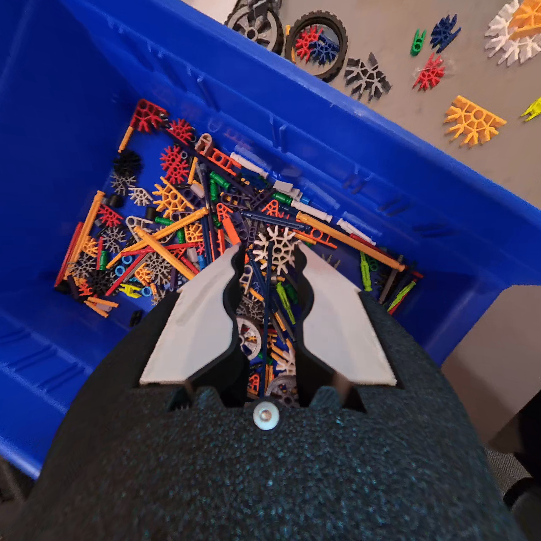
Operator: By what amount is the spot at pixel (526, 161) deeper than the spot at pixel (470, 213) in m? Tell me briefly.
Robot: About 0.072 m.
Operator: By what amount is the spot at pixel (195, 258) deeper than the spot at pixel (447, 251) in m? Tell me briefly.
Robot: About 0.064 m.
Operator: By what amount is the spot at pixel (177, 231) deeper than the spot at pixel (227, 267) in m? Tell me briefly.
Robot: About 0.079 m.
Operator: Let me check the distance from the spot at pixel (526, 161) to the spot at pixel (447, 251). Answer in m. Tell me briefly.
Robot: Roughly 0.114 m.
Operator: How far are the spot at pixel (470, 213) and the spot at pixel (195, 258) from each other in m? Tell me briefly.
Robot: That's roughly 0.175 m.
Operator: Distance, the spot at pixel (92, 110) to the spot at pixel (227, 267) in m? Tell me briefly.
Robot: About 0.160 m, straight-line.
